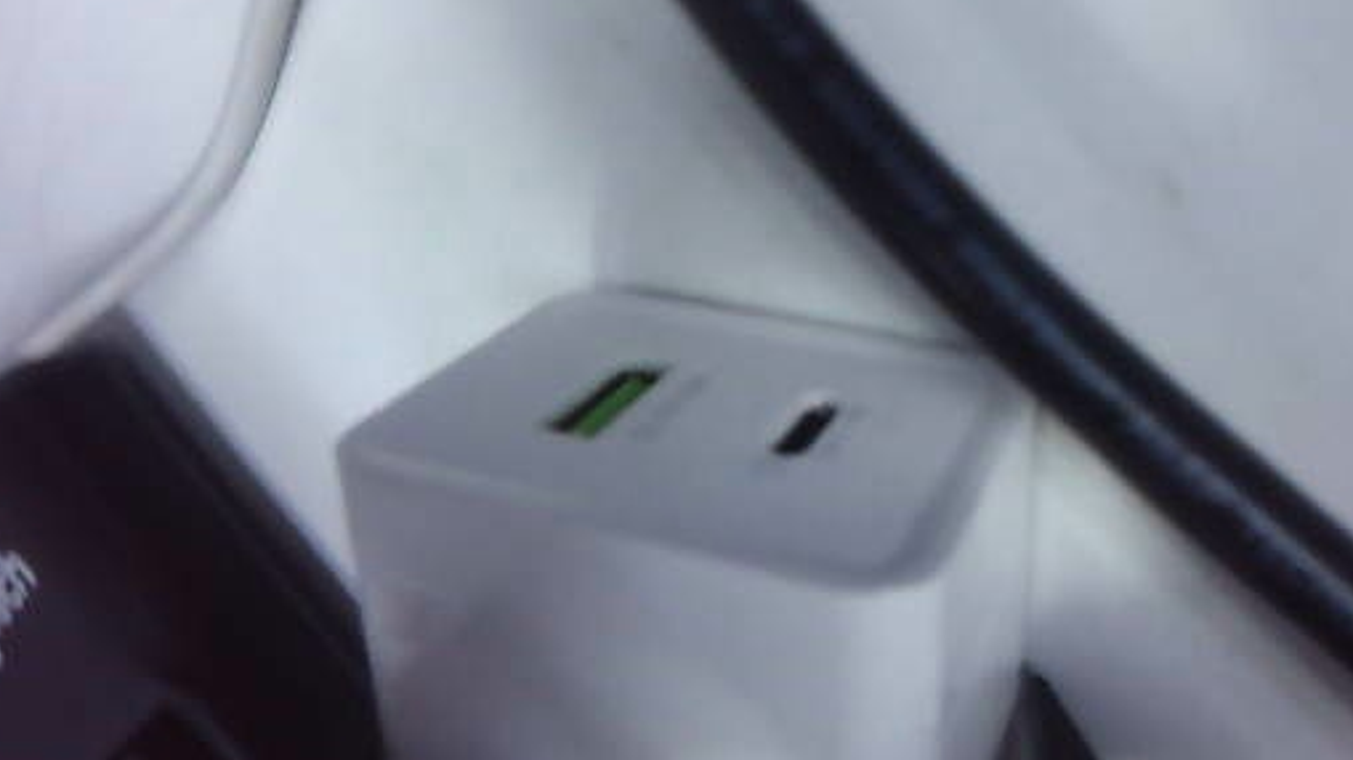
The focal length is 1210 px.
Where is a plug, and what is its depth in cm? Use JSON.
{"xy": [692, 556], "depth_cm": 6.9}
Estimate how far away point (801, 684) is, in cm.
7.0
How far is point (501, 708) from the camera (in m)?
0.08
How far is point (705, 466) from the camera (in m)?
0.08
